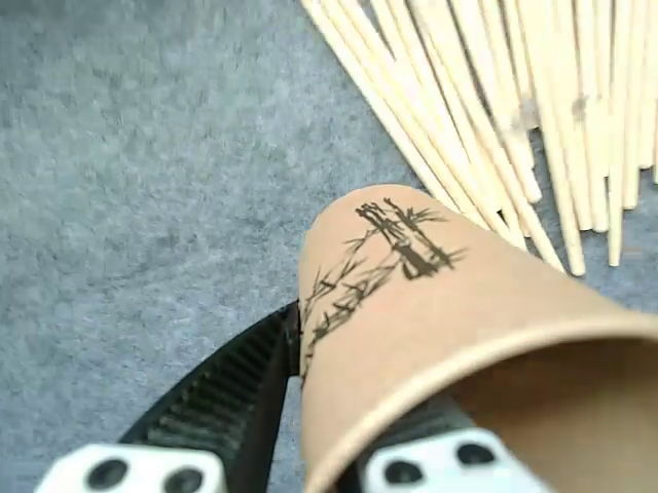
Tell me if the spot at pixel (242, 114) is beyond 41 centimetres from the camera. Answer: no
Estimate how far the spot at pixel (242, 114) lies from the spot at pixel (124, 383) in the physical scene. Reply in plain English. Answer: The real-world distance between the spot at pixel (124, 383) and the spot at pixel (242, 114) is approximately 15.5 centimetres.
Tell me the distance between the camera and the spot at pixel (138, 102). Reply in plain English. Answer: The camera sees the spot at pixel (138, 102) at a depth of 19.4 centimetres.
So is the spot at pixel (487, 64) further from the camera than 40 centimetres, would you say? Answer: no
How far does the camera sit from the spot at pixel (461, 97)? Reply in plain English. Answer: Looking through the camera, the spot at pixel (461, 97) is about 18.2 centimetres away.
